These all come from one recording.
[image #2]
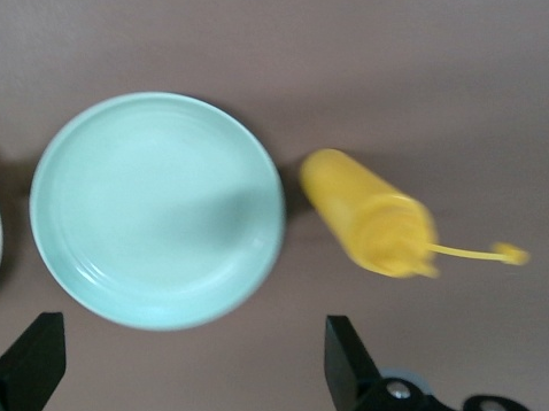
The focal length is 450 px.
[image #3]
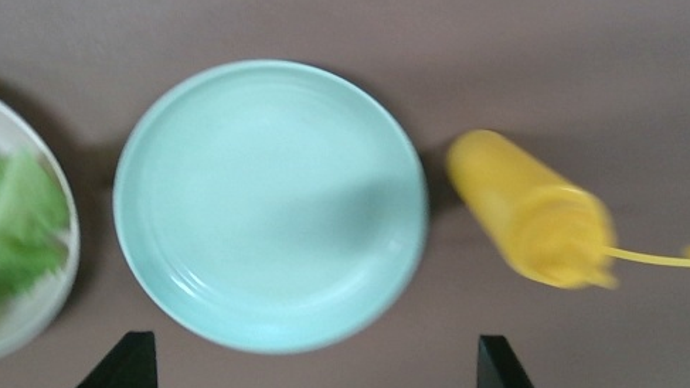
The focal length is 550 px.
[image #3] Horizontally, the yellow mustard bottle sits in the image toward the right.
